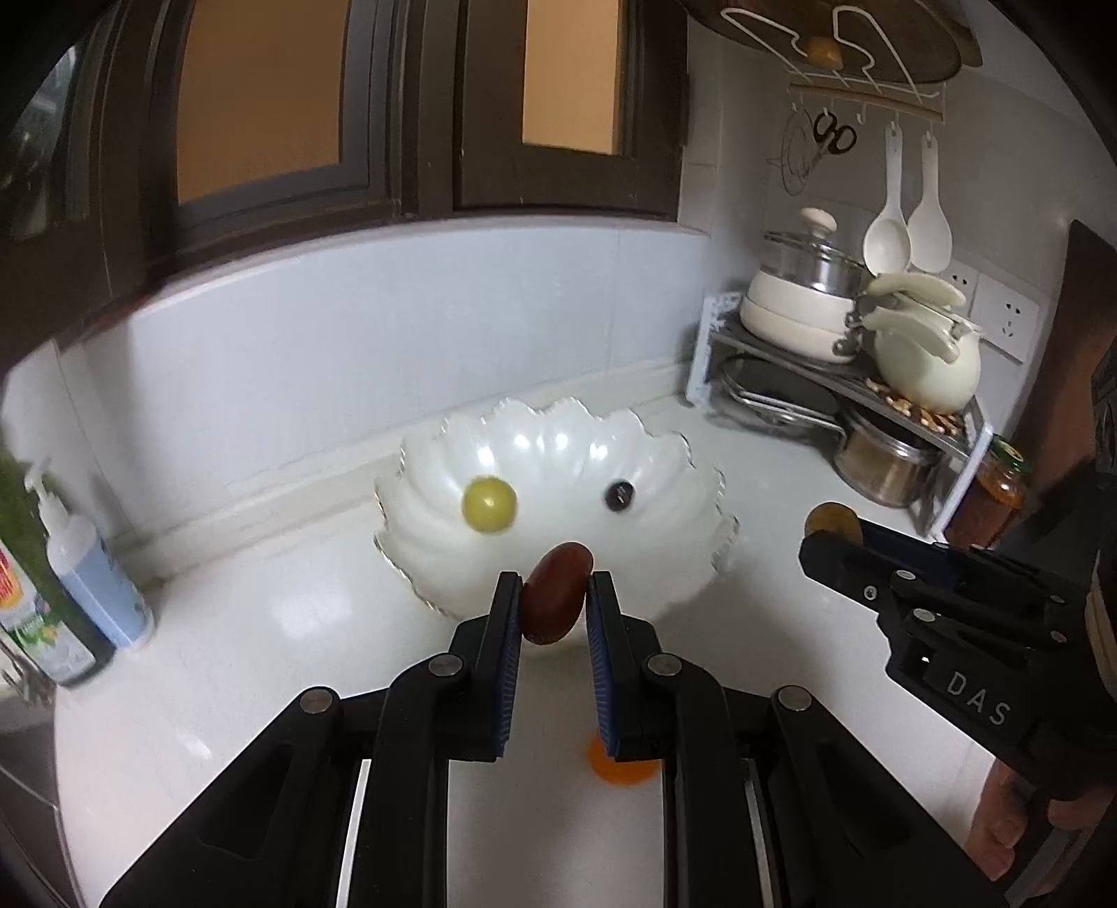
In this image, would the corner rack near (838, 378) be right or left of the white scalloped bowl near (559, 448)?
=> right
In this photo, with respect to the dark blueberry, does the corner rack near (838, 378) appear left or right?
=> right
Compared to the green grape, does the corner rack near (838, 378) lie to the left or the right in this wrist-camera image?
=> right
